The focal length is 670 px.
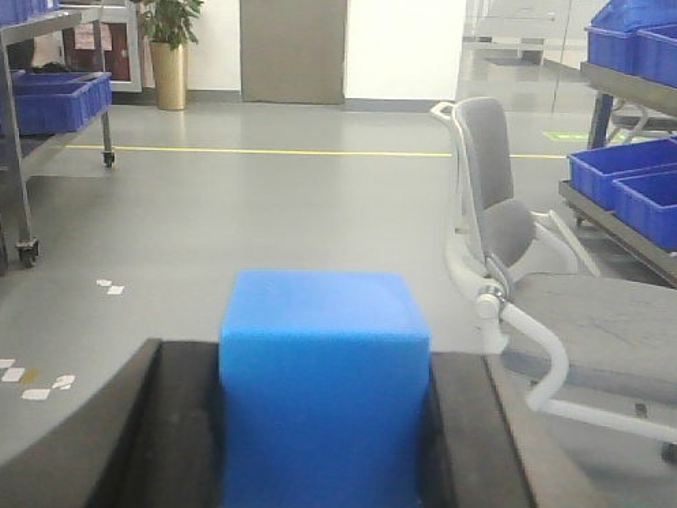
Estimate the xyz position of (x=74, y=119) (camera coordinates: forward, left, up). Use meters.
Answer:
(2.827, 1.121, 0.574)

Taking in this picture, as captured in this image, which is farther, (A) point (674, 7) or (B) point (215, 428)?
(A) point (674, 7)

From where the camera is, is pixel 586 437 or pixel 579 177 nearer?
pixel 586 437

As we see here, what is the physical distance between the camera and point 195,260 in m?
2.586

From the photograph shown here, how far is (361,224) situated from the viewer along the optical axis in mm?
3018

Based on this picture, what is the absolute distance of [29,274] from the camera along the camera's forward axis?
241.6 cm

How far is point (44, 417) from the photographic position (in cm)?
168.3

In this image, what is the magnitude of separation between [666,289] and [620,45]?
1.327 m

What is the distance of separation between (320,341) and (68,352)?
204.0 cm

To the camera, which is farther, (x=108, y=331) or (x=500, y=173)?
(x=108, y=331)

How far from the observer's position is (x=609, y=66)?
103.93 inches

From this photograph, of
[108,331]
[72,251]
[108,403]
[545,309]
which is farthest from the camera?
[72,251]

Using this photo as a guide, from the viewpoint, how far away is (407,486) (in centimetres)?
10.5

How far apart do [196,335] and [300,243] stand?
0.818 meters

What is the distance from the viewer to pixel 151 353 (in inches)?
4.00

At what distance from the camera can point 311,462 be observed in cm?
10.3

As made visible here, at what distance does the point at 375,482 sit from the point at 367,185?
11.363 ft

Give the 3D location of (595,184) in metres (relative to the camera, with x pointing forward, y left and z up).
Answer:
(2.691, -0.998, 0.271)

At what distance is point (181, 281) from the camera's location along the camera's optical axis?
2.416m

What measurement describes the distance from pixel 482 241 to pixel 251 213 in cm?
198.7

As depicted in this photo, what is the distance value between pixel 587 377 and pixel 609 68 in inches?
69.88

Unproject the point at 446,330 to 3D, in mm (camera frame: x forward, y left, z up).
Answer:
(2169, -343, -243)

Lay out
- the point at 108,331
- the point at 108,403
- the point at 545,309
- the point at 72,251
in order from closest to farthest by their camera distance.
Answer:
the point at 108,403
the point at 545,309
the point at 108,331
the point at 72,251
